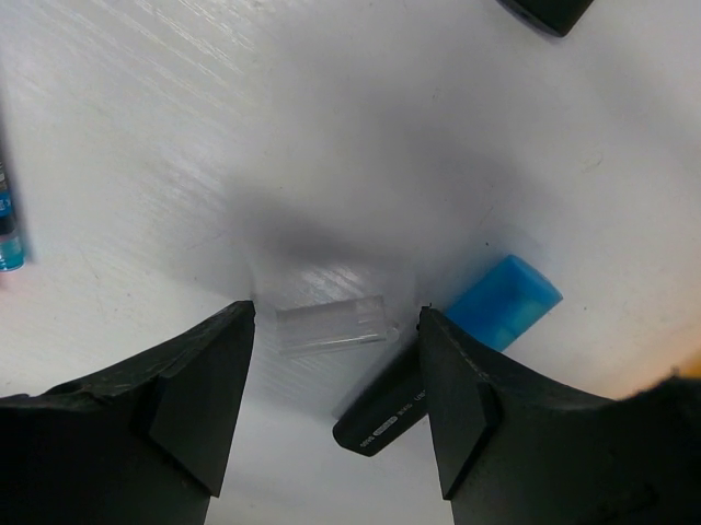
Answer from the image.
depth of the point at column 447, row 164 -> It's about 5.2 in away.
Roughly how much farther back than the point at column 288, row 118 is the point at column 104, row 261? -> Estimated 0.8 in.
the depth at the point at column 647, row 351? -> Around 6.9 in.
